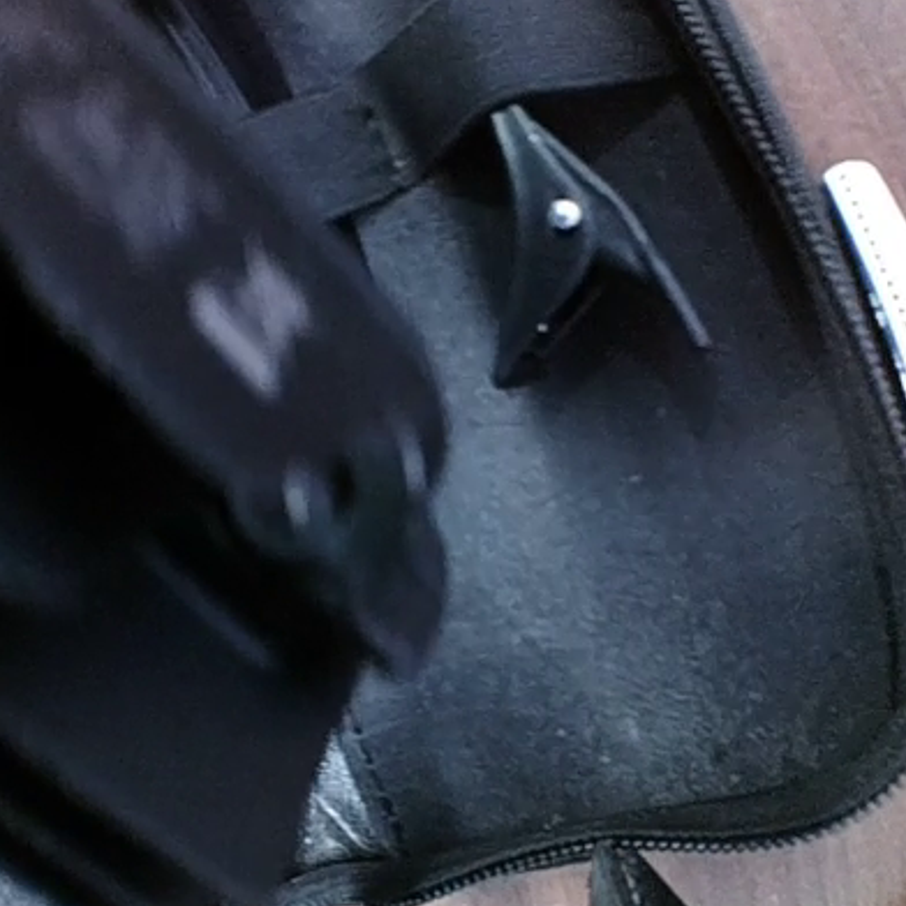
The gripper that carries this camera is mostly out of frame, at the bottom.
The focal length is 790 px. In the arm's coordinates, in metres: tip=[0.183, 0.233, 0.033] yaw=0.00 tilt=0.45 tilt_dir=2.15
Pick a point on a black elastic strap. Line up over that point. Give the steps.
Black elastic strap: pixel (502, 40)
Where the gripper would land: (466, 820)
Offset right in the picture ≈ 0.011 m
Offset up in the picture ≈ 0.109 m
Picture right, in the arm's axes = (cos(yaw), sin(yaw)) = (cos(0.00), sin(0.00)) = (1.000, 0.000)
Picture up, in the arm's axes = (-sin(yaw), cos(yaw)) = (0.000, 1.000)
Move = offset right × picture right + offset up × picture up = 0.011 × (1.000, 0.000) + 0.109 × (0.000, 1.000) = (0.011, 0.109) m
Goal = tip + move = (0.183, 0.233) + (0.011, 0.109) = (0.194, 0.342) m
Length of the move = √(0.011² + 0.109²) = 0.110 m
Lined up before moving (within 0.02 m)? 0.110 ≥ 0.02, so no
